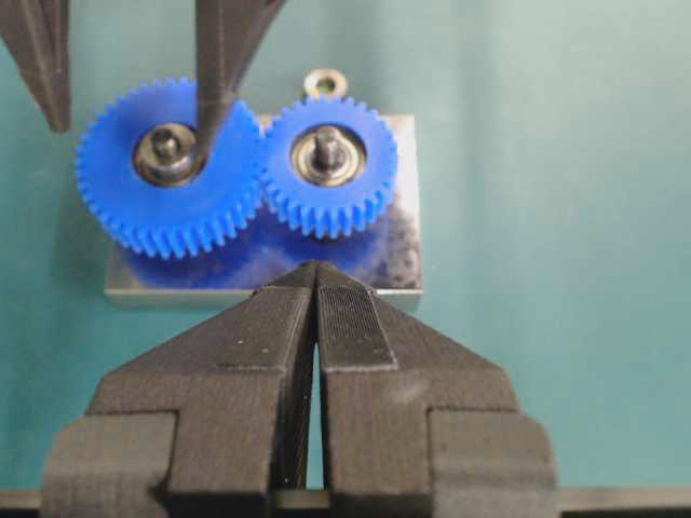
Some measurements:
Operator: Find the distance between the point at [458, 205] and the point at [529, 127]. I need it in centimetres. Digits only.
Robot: 5.9
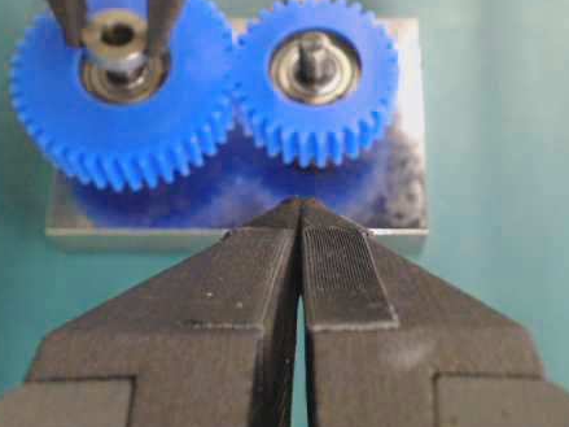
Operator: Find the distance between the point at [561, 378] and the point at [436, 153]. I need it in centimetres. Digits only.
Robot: 9.4
